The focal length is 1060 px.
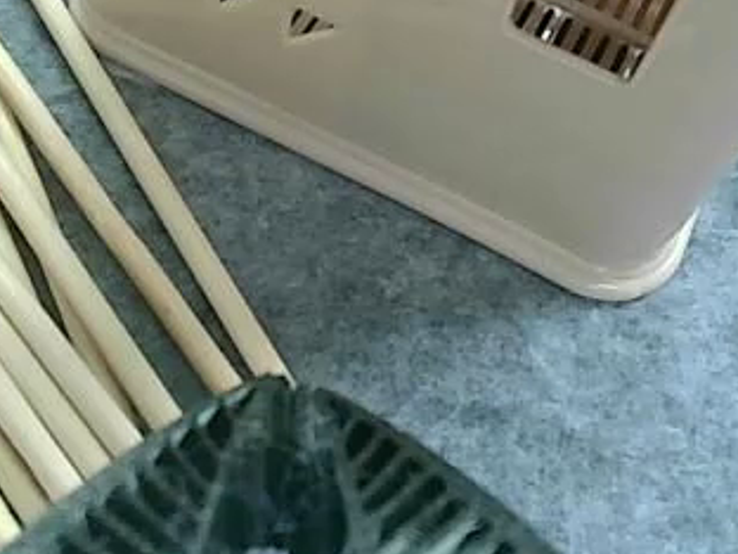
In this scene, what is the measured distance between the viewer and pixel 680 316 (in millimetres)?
219

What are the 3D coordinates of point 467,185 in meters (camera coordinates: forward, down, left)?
(0.211, -0.018, -0.020)

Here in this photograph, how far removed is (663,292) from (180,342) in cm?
9.9

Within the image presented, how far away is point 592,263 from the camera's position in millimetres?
213

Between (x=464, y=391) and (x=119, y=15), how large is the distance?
104 mm

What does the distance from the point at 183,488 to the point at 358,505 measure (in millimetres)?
17

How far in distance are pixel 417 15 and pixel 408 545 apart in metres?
0.107

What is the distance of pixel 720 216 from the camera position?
0.234 meters

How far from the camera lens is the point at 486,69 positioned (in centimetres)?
18.4

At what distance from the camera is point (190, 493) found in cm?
10.4

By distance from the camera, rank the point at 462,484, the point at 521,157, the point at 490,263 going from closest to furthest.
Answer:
the point at 462,484, the point at 521,157, the point at 490,263

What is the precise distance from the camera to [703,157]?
0.594 ft

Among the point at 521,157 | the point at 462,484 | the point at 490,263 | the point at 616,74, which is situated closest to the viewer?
the point at 462,484

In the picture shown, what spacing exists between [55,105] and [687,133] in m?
0.126

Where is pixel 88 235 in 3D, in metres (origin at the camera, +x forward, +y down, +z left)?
(0.205, -0.008, 0.054)

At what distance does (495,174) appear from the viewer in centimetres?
20.4

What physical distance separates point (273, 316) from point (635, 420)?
72 millimetres

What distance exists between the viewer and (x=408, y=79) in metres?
0.194

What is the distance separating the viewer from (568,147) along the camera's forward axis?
190mm

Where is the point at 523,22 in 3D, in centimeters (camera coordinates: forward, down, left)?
(17.5, -4.2, -2.6)

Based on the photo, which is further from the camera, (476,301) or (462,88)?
(476,301)

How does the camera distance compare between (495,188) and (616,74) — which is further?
(495,188)
